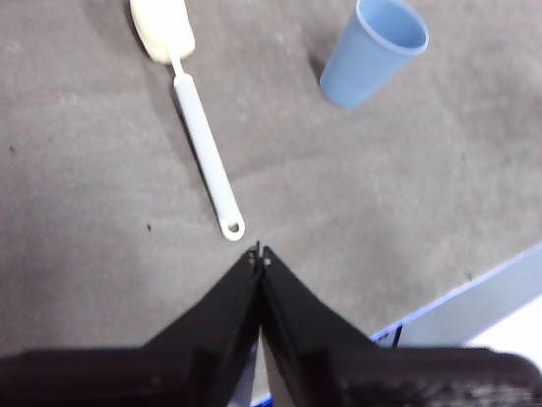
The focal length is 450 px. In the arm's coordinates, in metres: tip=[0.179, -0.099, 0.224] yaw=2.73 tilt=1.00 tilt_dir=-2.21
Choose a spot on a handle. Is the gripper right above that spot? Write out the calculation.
Handle: at (228, 215)
Where the gripper would land: (153, 386)
Offset right in the image ≈ 0.046 m
Offset up in the image ≈ 0.135 m
Image right, in the arm's axes = (cos(yaw), sin(yaw)) = (cos(2.73), sin(2.73)) = (-0.916, 0.400)
Image up, in the arm's axes = (-sin(yaw), cos(yaw)) = (-0.400, -0.916)
Move = offset right × image right + offset up × image up = 0.046 × (-0.916, 0.400) + 0.135 × (-0.400, -0.916) = (-0.096, -0.105) m
Target = tip + move = (0.179, -0.099) + (-0.096, -0.105) = (0.083, -0.204) m
Distance to move = √((-0.096)² + (-0.105)²) = 0.142 m
Lined up (within 0.02 m)? 0.142 ≥ 0.02, so no
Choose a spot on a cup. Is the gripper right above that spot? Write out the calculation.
Cup: at (377, 57)
Where the gripper would land: (153, 386)
Offset right in the image ≈ 0.163 m
Offset up in the image ≈ 0.279 m
Image right, in the arm's axes = (cos(yaw), sin(yaw)) = (cos(2.73), sin(2.73)) = (-0.916, 0.400)
Image up, in the arm's axes = (-sin(yaw), cos(yaw)) = (-0.400, -0.916)
Move = offset right × image right + offset up × image up = 0.163 × (-0.916, 0.400) + 0.279 × (-0.400, -0.916) = (-0.261, -0.190) m
Target = tip + move = (0.179, -0.099) + (-0.261, -0.190) = (-0.082, -0.289) m
Distance to move = √((-0.261)² + (-0.190)²) = 0.323 m
Lined up (within 0.02 m)? 0.323 ≥ 0.02, so no
